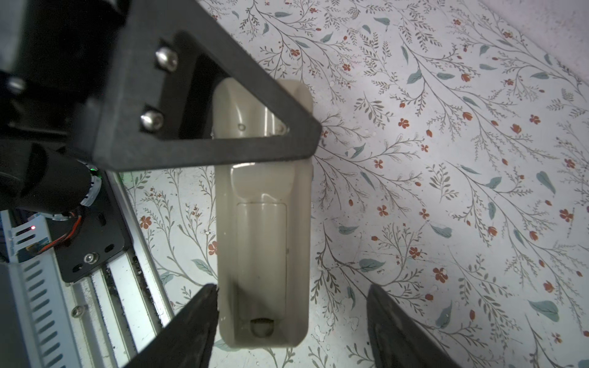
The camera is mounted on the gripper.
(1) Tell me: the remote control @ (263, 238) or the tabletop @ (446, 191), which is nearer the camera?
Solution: Closer: the remote control
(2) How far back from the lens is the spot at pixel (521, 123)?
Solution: Maybe 0.321 m.
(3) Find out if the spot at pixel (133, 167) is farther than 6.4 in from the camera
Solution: Nope.
